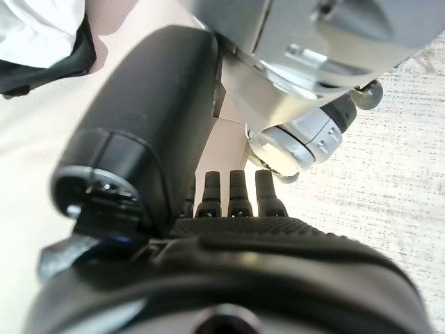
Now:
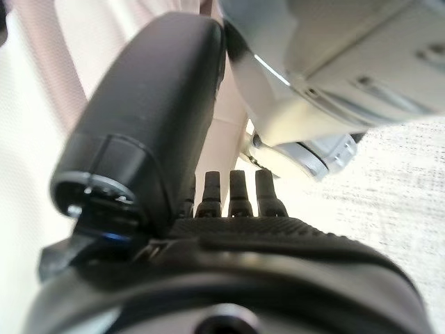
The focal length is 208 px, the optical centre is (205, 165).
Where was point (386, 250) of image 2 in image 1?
[407, 261]
